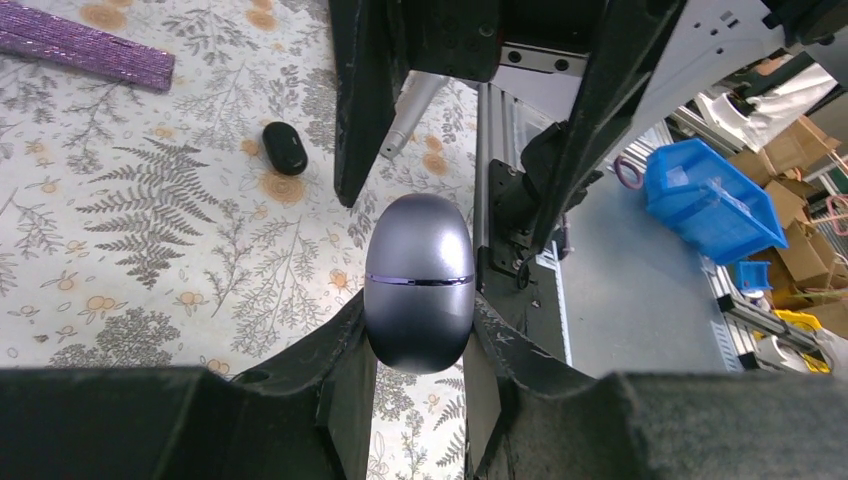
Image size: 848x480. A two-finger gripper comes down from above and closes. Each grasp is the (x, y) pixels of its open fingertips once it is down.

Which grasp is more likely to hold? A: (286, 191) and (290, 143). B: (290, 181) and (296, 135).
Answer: B

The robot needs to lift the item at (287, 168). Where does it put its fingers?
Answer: [[255, 166], [308, 143]]

